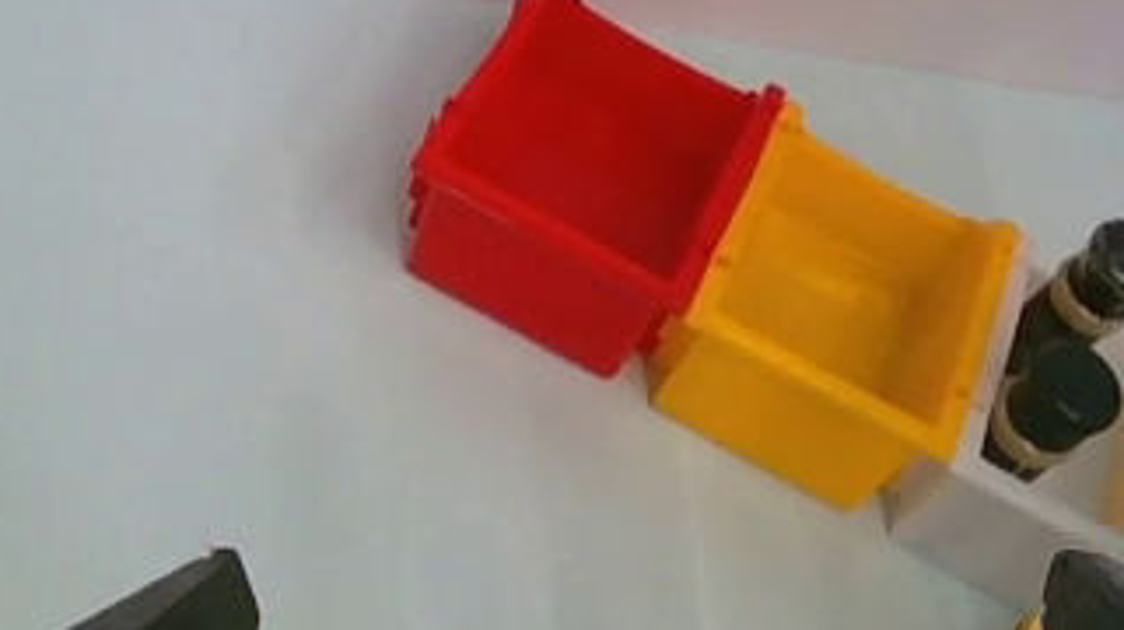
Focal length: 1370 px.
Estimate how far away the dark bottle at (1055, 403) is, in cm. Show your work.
True span: about 6.0 cm
Opposite edges: (996, 463), (1100, 359)
Span in pixels = sqrt((1100 - 996)^2 + (463 - 359)^2) = 147 px
Distance from the camera = focal length * true span / span in pixels = 1370 * 6.0 / 147 = 55.9 cm
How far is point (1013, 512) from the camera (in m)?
0.551
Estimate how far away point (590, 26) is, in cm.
63.7
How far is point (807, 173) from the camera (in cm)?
66.2
